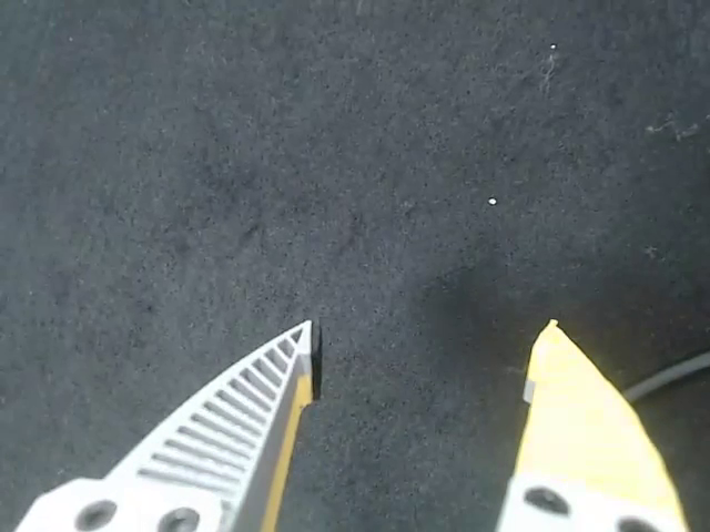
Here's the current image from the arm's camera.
Estimate depth: the point at (263, 293).
Answer: 18.0cm
How distant is the point at (376, 64) from the point at (163, 92)?
Answer: 7.7cm
The point at (257, 324) to the point at (439, 458), how far?
Answer: 7.8cm
Please tell me the depth of the point at (403, 388) as seen from the camera.
Answer: 17.3cm
How far does the camera sit from the point at (376, 64)?
Answer: 16.9cm
